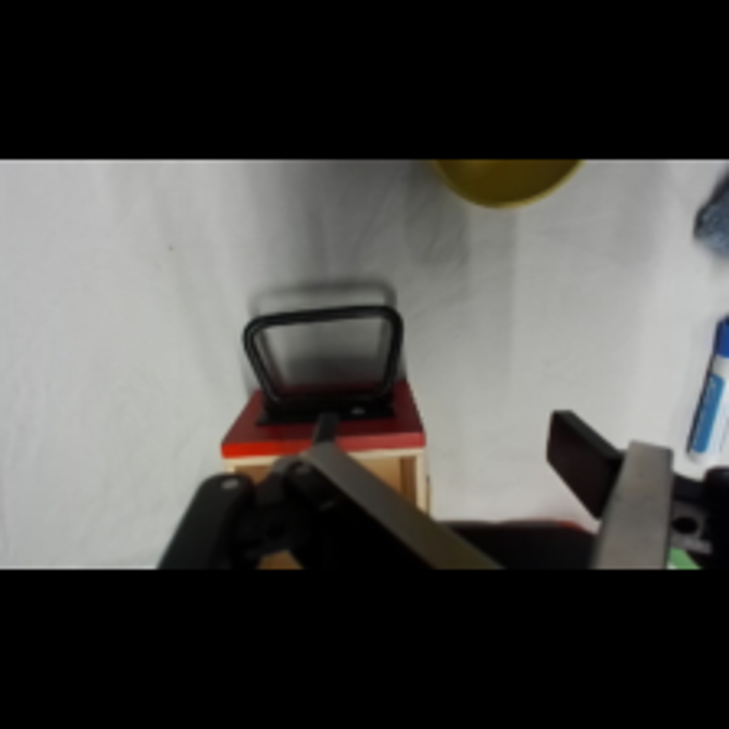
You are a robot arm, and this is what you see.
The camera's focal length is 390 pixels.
Comparing how far the handle at pixel [323, 346] and the spot at [392, 437] are from the camera, the farther is the handle at pixel [323, 346].
The distance of the spot at [76, 408] from the handle at pixel [323, 346] is about 20.4 cm.
The spot at [4, 499] lies at a distance from the spot at [431, 434] of about 37.7 cm.
